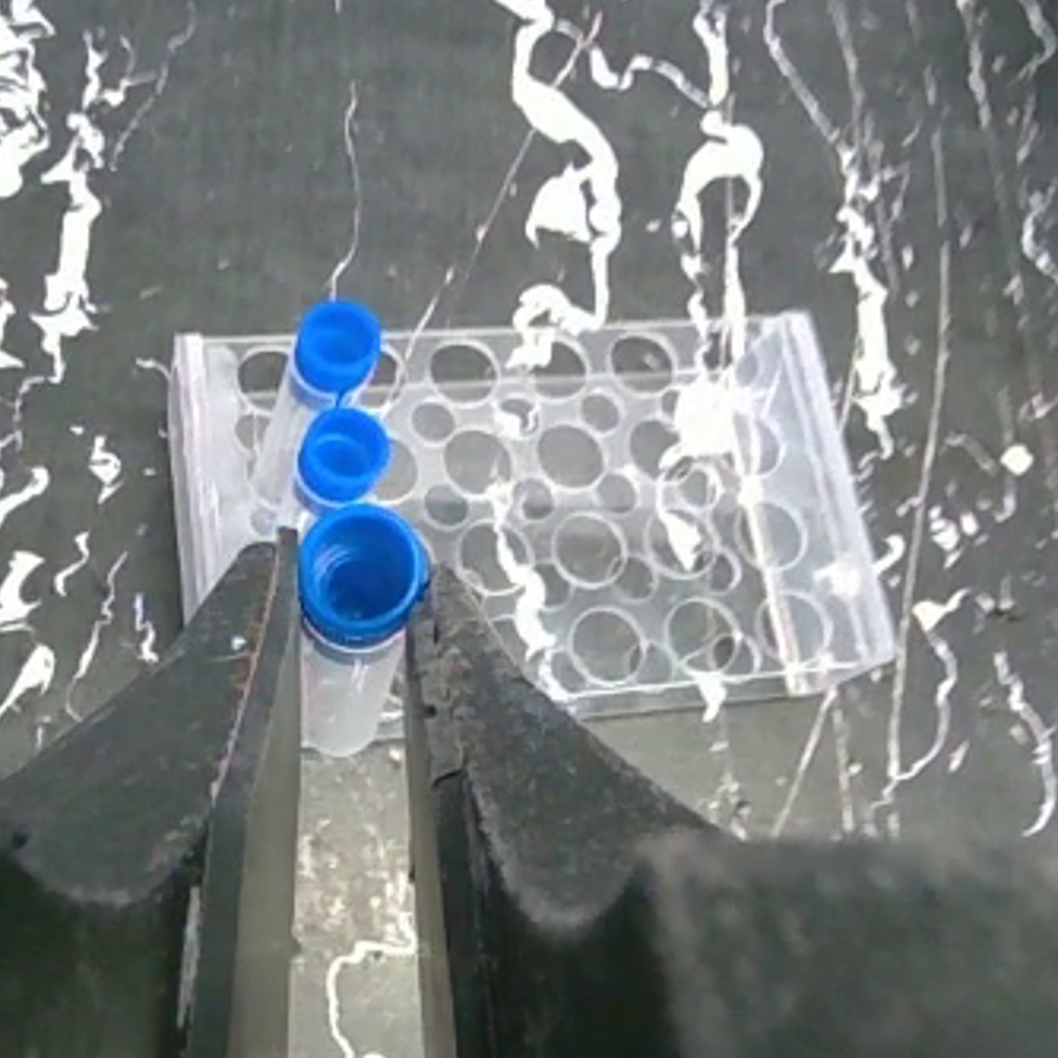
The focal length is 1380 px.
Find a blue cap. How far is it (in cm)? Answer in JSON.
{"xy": [356, 559], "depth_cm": 14.3}
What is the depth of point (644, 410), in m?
0.31
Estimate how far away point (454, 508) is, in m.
0.29
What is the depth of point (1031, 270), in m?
0.35
